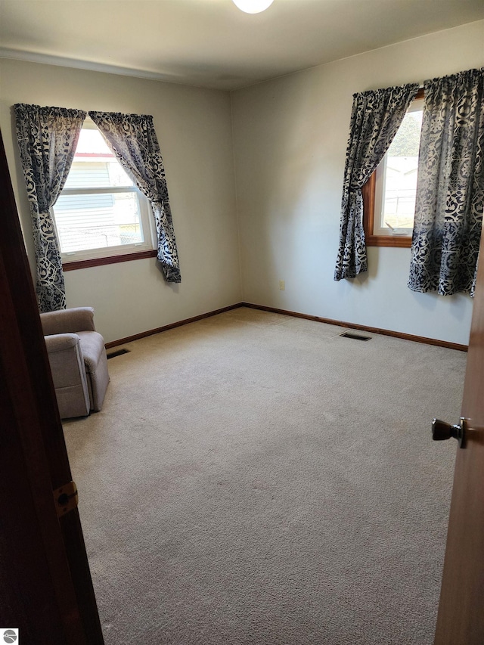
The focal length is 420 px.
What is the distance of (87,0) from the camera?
2396 millimetres

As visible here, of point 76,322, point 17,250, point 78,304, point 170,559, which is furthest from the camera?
point 78,304

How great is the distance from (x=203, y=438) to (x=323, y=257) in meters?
2.62

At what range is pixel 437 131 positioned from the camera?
3.31 m

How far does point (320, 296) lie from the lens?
464 cm

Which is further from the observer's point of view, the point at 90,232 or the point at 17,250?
the point at 90,232

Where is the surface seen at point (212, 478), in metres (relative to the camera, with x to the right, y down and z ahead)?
(-0.16, 0.83, 2.21)

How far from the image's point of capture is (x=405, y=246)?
3.83m

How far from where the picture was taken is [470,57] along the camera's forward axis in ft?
10.4

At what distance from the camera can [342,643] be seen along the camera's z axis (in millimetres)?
1365

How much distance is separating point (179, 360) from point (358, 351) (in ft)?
5.36

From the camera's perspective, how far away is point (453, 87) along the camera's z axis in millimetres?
3199

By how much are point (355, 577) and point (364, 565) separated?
7 cm

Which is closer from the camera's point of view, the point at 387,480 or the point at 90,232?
the point at 387,480

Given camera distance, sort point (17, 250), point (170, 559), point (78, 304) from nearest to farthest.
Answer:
point (17, 250), point (170, 559), point (78, 304)

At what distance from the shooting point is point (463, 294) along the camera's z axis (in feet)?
11.7

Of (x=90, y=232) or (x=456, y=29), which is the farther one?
(x=90, y=232)

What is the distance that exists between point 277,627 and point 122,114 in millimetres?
4068

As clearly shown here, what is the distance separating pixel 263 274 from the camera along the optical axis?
16.9 ft

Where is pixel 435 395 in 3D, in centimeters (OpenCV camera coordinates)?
(137, 51, 293)

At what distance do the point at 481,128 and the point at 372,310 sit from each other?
1802 mm

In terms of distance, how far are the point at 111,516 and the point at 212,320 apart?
3.15 metres

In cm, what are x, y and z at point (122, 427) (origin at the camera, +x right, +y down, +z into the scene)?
(-79, 70, 275)
